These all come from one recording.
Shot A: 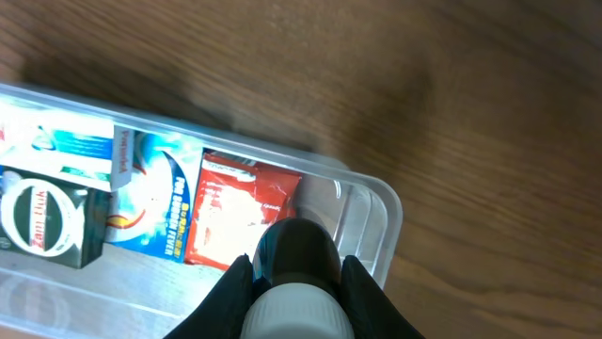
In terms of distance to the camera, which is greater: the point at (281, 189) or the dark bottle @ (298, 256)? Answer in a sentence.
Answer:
The point at (281, 189) sits farther back.
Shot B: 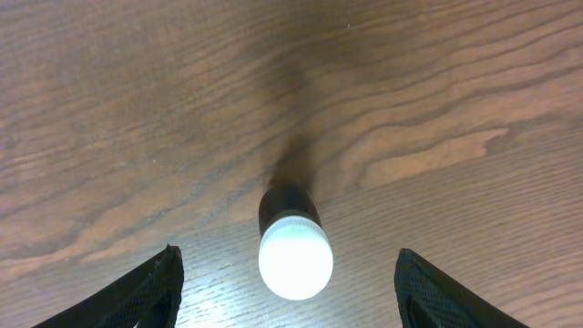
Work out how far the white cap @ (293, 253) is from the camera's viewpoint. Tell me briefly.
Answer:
12.0 centimeters.
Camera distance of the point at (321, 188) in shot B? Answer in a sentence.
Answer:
The depth is 22.6 centimeters.
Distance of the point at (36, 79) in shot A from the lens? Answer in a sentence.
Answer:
The camera is 24.7 centimeters from the point at (36, 79) in shot A.
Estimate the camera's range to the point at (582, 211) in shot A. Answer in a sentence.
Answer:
I'd estimate 23.9 centimeters.
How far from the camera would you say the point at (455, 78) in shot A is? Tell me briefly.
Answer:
About 22.7 centimeters from the camera.
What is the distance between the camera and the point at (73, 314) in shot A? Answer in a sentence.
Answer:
Its depth is about 28.3 centimeters.
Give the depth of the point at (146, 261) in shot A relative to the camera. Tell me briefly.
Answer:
26.8 centimeters, roughly.
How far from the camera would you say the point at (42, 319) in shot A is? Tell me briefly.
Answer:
28.7 centimeters from the camera.
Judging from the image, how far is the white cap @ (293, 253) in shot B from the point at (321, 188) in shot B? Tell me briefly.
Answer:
approx 11.0 centimeters
